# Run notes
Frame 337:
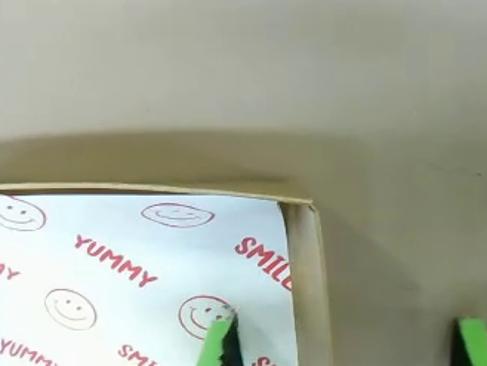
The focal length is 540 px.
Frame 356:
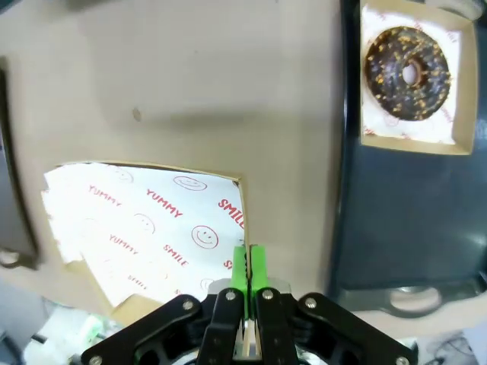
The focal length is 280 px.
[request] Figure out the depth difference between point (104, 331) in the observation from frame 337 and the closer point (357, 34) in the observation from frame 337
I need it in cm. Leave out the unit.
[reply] 4.8
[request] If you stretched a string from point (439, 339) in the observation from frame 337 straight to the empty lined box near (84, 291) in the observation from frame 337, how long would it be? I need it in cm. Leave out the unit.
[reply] 10.7
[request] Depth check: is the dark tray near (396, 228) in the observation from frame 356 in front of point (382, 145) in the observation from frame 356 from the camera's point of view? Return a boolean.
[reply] False
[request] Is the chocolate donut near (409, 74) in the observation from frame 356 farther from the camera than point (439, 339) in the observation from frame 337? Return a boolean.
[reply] True
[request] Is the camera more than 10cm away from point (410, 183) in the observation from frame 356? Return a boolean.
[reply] True
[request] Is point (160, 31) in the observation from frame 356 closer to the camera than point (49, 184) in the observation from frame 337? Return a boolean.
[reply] False
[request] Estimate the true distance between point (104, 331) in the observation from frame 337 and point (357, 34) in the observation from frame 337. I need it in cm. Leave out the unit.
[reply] 11.8
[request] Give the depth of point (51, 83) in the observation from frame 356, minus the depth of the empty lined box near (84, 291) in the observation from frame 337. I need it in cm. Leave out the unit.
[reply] 13.6
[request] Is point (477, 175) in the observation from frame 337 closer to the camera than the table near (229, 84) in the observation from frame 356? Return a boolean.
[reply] True
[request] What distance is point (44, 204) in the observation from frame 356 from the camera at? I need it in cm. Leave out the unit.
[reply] 36.6
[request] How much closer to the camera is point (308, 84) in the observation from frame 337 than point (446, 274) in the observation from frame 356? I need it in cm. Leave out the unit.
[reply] 18.4
